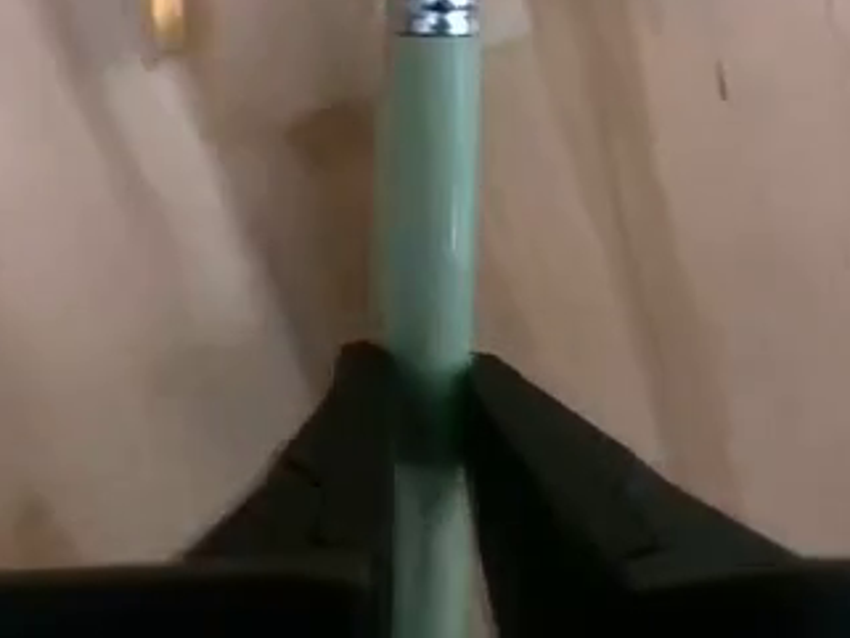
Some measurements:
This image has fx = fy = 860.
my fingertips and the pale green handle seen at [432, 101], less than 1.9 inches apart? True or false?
true

